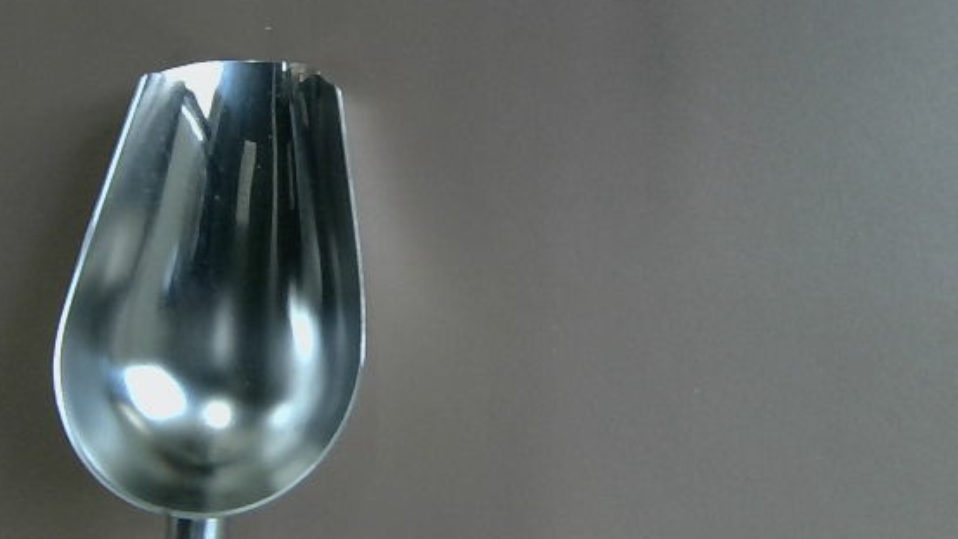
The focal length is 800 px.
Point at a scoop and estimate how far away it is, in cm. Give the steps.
Pixel: (208, 356)
Endpoints: (58, 336), (362, 336)
Apparent span = 362 − 58 = 304 px
Real span ≈ 9.8 cm
Distance = focal length × real span / apparent span = 800 × 9.8 / 304 = 25.8 cm
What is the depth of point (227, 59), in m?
0.287
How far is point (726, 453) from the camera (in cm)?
26.0
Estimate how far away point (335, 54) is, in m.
0.282
